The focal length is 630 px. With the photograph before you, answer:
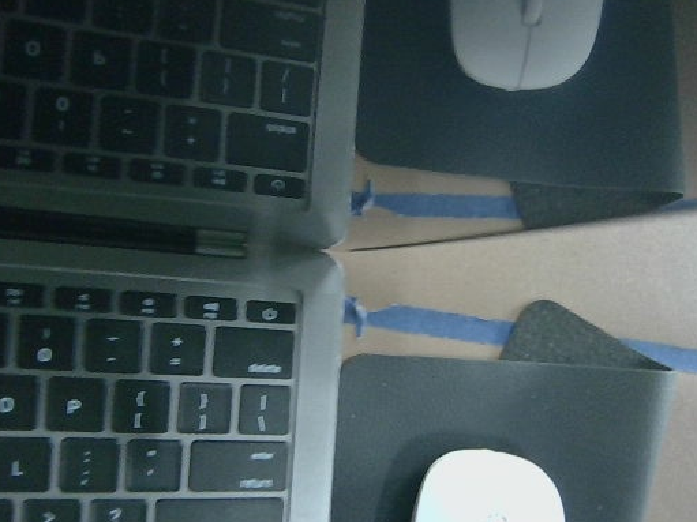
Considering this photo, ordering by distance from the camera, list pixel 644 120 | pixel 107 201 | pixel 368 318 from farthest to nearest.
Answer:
1. pixel 644 120
2. pixel 368 318
3. pixel 107 201

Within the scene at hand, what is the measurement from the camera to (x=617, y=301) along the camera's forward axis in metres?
0.251

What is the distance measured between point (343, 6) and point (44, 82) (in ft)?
0.311

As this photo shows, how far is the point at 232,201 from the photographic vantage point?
0.205 metres

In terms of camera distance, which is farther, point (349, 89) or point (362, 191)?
point (362, 191)

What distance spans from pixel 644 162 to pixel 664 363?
0.083 meters

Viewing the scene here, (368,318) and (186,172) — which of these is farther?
(368,318)

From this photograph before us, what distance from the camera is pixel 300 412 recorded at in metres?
0.214

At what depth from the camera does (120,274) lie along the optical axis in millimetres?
205

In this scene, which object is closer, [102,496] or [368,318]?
[102,496]

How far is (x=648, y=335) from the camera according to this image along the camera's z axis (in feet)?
0.831

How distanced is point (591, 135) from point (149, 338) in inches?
7.23

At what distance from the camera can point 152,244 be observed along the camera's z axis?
208mm

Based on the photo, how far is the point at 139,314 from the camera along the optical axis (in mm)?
205

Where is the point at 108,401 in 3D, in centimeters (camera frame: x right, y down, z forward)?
(-7.5, 4.4, 20.2)

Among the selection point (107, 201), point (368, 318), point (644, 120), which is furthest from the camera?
point (644, 120)

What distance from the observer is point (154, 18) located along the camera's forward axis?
19.8 centimetres

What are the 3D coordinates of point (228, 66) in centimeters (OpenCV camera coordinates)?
(-3.8, -6.1, 20.2)

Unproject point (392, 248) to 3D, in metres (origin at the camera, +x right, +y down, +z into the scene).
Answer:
(0.016, -0.005, 0.234)

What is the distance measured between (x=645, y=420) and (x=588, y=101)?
0.126m

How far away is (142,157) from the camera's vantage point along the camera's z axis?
0.199 metres

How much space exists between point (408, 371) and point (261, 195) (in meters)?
0.083
